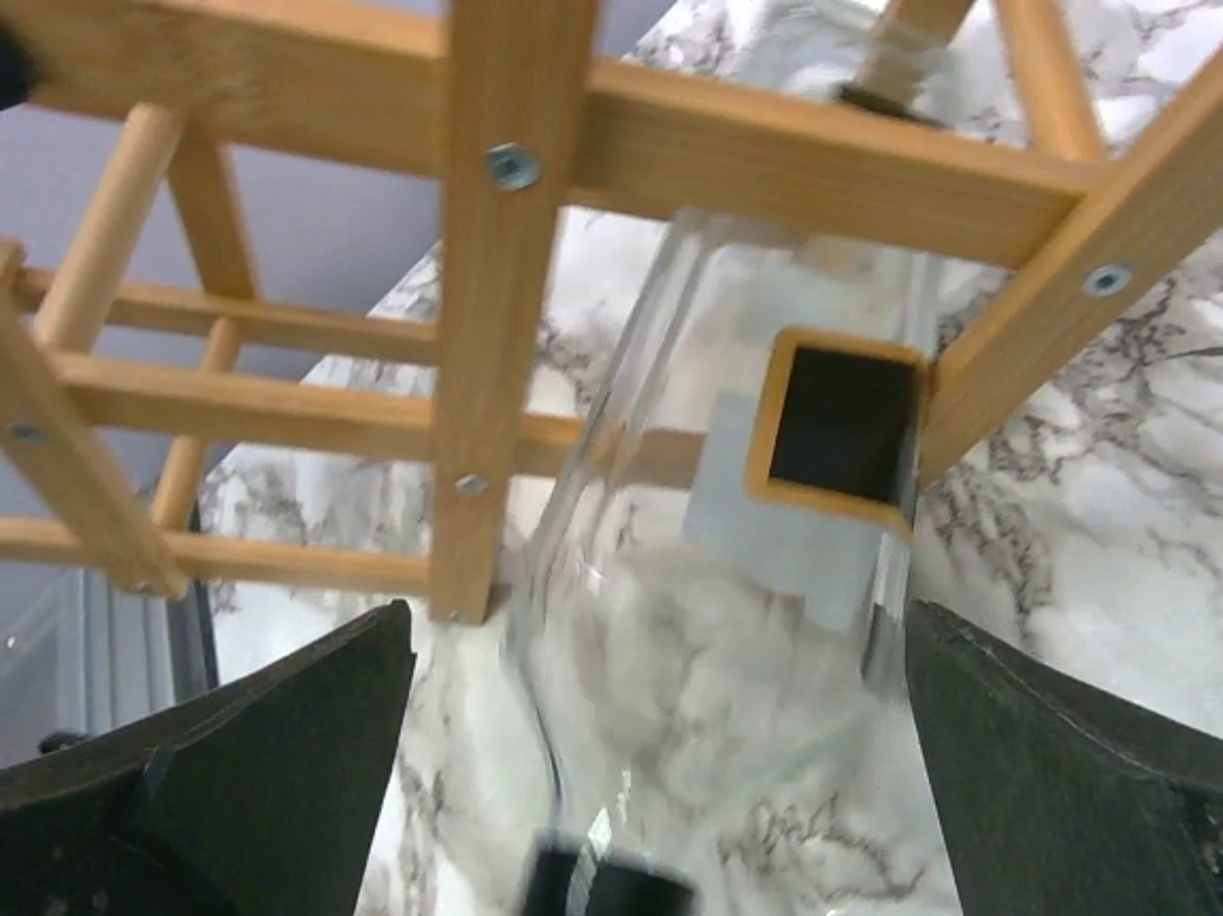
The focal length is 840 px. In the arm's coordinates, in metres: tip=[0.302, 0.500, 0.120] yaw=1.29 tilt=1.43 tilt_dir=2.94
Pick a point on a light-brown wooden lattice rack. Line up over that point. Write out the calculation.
Light-brown wooden lattice rack: pixel (352, 84)
Spot straight below the gripper: (662, 631)
Error right in the picture ≈ -0.007 m
Error up in the picture ≈ 0.059 m
Picture right, in the arm's axes = (cos(yaw), sin(yaw)) = (cos(1.29), sin(1.29)) = (0.277, 0.961)
Picture up, in the arm's axes = (-sin(yaw), cos(yaw)) = (-0.961, 0.277)
Move = error right × picture right + error up × picture up = -0.007 × (0.277, 0.961) + 0.059 × (-0.961, 0.277) = (-0.059, 0.010) m
Goal = tip + move = (0.302, 0.500) + (-0.059, 0.010) = (0.243, 0.510) m
Distance to move = √((-0.059)² + 0.010²) = 0.060 m
Already lined up (within 0.02 m)? 0.060 ≥ 0.02, so no
